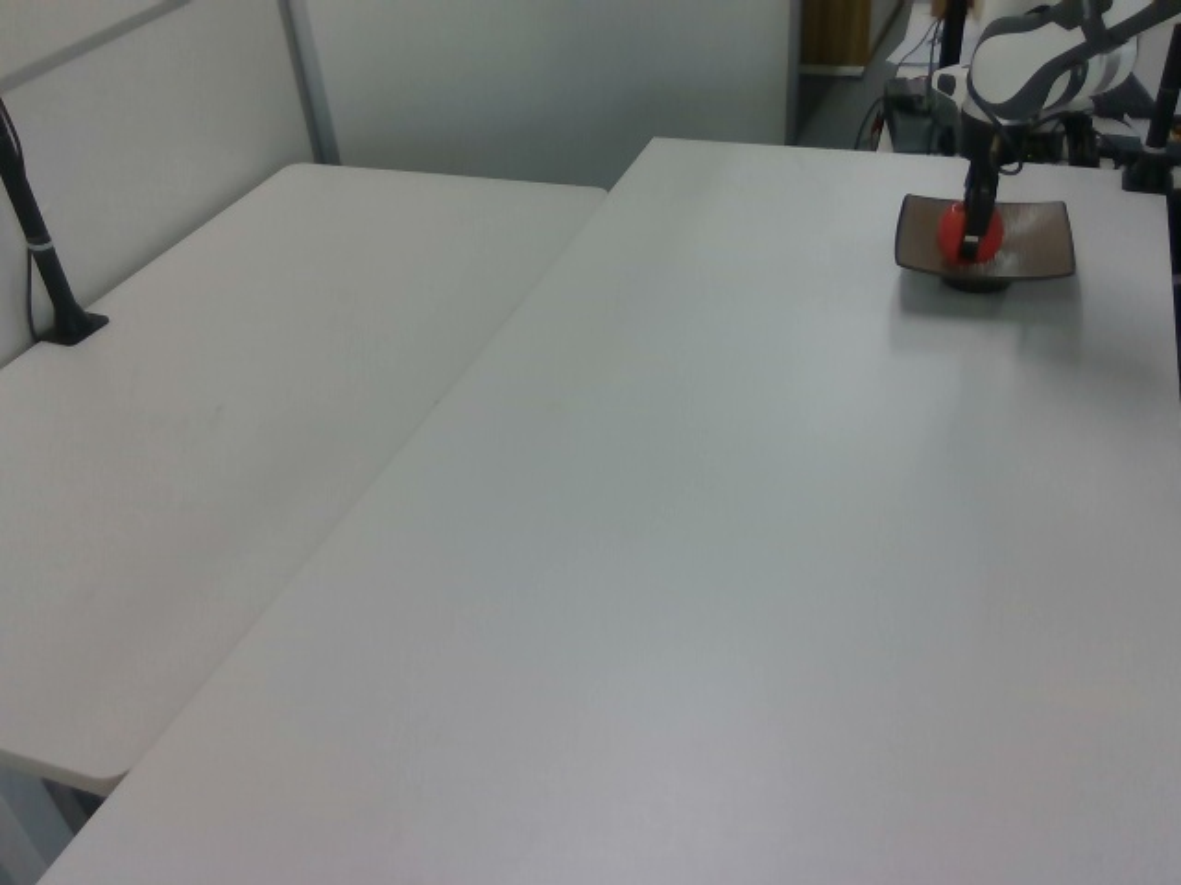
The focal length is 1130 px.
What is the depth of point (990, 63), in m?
1.144
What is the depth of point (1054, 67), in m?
1.099
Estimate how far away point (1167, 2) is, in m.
0.996
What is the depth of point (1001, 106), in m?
1.159
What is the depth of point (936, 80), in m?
1.349
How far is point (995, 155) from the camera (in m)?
1.317
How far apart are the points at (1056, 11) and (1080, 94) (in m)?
0.124
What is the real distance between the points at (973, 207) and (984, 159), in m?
0.056
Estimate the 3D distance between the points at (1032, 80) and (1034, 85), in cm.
0.6
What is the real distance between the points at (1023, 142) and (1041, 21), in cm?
23.9
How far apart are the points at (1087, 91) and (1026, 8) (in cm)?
11.5
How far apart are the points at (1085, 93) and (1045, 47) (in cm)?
11.0
